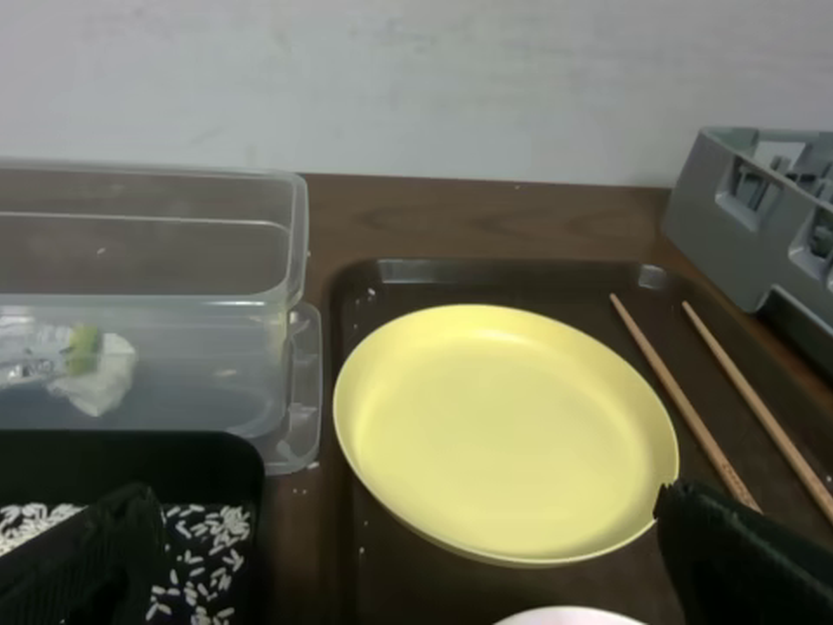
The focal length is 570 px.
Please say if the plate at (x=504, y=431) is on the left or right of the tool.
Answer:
It's right for the plate at (x=504, y=431).
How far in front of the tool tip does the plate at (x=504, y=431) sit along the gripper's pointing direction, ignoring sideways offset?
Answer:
18.5 centimeters along the approach axis.
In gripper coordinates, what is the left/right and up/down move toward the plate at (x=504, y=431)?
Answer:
Move the gripper 5.6 centimeters right and 12.7 centimeters down.
